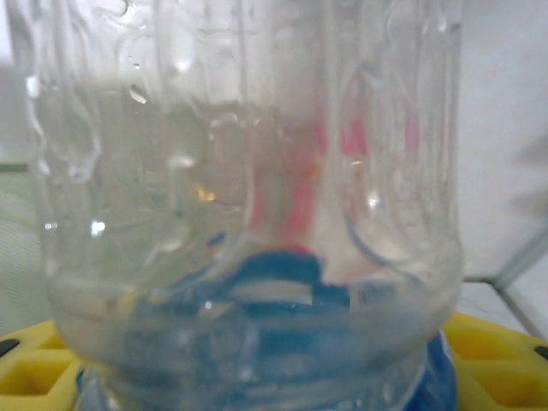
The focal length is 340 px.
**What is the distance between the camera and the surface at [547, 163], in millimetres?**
roughly 555 mm

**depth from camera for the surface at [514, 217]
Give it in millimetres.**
roughly 643 mm

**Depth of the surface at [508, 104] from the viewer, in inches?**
roughly 17.8 in

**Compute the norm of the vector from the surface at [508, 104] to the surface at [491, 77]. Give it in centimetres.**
roughly 6.2 cm

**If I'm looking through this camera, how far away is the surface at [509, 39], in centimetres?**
roughly 38.8 cm

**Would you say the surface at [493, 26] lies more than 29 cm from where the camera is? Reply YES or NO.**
YES

